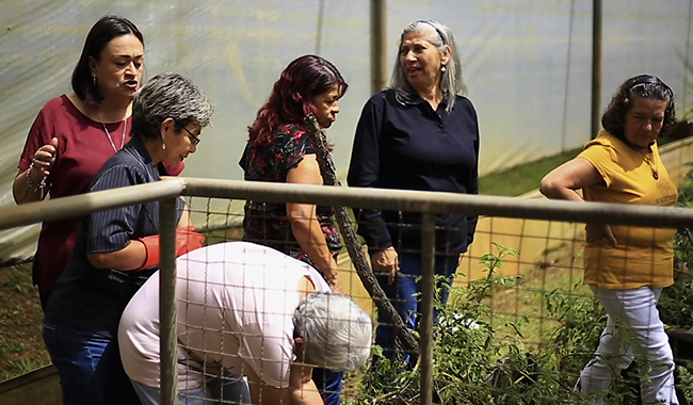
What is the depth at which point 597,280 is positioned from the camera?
333 cm

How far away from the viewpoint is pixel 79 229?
2.47 metres

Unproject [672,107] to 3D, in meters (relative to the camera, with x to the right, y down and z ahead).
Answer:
(1.17, -0.34, 3.41)

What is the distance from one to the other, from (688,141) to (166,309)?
7.99 metres

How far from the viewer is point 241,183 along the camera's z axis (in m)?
2.32

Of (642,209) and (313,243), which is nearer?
(642,209)

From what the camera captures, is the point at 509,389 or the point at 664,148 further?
the point at 664,148

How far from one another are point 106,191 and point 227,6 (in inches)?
91.1

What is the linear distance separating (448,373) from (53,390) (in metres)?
1.65

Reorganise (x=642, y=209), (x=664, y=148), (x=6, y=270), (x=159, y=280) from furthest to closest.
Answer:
1. (x=664, y=148)
2. (x=6, y=270)
3. (x=159, y=280)
4. (x=642, y=209)

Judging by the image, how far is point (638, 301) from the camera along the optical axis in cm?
327

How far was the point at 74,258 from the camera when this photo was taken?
249cm

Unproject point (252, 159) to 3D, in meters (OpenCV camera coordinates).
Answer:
(-0.31, -0.14, 3.11)

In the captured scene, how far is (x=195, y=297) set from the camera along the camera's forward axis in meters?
2.39

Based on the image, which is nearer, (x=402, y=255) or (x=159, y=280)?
(x=159, y=280)

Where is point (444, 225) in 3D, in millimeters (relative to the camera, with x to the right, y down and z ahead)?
(369, 87, 3594)

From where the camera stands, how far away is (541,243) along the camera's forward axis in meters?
7.01

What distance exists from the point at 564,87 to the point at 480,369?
4.96 m

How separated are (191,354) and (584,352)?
1110mm

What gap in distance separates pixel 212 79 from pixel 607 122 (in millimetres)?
1784

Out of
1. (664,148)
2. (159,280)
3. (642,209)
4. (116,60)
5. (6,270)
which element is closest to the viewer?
(642,209)

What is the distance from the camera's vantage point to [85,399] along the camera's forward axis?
8.17 feet

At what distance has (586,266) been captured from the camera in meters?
3.40
